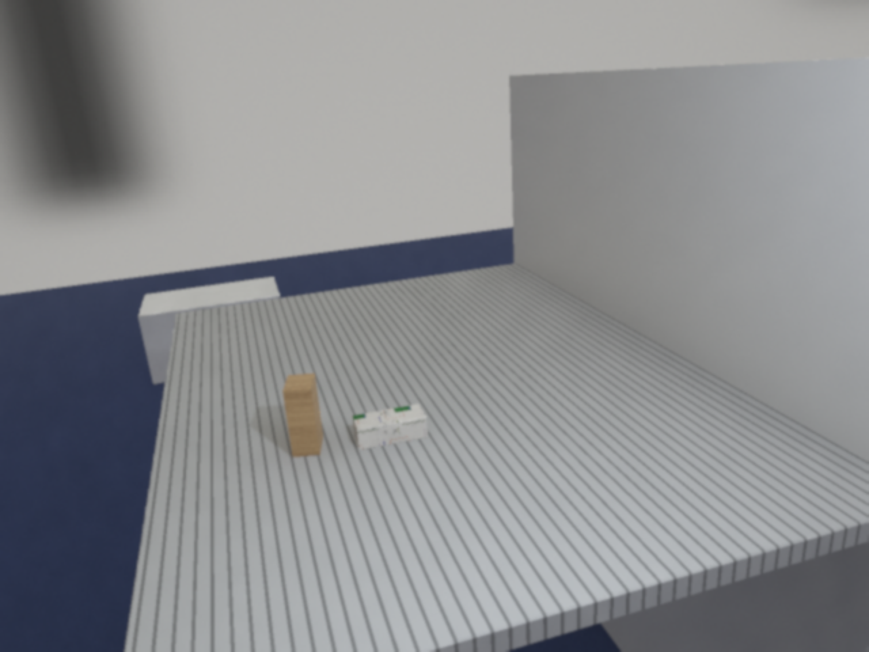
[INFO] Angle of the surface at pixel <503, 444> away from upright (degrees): 90
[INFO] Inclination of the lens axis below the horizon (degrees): 20
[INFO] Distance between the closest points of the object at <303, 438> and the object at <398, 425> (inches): 1.8
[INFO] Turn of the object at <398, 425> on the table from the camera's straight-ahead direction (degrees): 77
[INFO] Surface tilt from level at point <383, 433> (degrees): 90
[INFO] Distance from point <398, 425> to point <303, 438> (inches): 5.1
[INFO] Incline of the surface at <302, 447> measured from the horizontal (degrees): 90
